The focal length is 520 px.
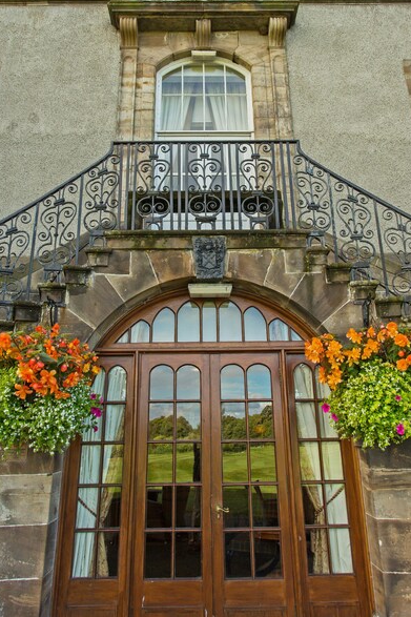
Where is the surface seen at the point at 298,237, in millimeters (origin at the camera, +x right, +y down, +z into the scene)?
(944, -742, 5246)

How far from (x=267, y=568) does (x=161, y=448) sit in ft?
4.71

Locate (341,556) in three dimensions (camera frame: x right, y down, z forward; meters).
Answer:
(1.26, 2.25, 5.24)

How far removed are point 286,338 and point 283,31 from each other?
16.2 ft

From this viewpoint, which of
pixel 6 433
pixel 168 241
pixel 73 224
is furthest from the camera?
pixel 73 224

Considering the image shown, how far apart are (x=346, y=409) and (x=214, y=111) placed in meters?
4.89

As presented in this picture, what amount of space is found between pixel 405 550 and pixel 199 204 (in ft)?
12.8

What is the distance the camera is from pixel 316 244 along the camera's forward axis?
17.4 feet

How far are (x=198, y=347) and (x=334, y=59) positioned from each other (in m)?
5.07

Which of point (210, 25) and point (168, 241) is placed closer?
point (168, 241)

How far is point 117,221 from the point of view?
571 cm

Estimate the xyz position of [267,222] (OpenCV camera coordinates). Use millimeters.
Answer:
(726, -1021, 5994)

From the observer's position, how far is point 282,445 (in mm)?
5383

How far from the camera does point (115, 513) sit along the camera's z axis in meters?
5.32

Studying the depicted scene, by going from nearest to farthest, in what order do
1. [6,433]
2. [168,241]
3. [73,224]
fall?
[6,433] → [168,241] → [73,224]

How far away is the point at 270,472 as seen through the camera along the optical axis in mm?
5360

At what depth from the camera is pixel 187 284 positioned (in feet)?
17.6

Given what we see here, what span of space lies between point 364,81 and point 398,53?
0.81 m

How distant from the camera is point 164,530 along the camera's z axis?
5277 millimetres

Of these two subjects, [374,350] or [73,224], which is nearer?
[374,350]

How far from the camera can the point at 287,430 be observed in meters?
5.39

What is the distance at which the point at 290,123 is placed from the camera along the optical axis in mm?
7154

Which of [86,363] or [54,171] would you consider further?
[54,171]
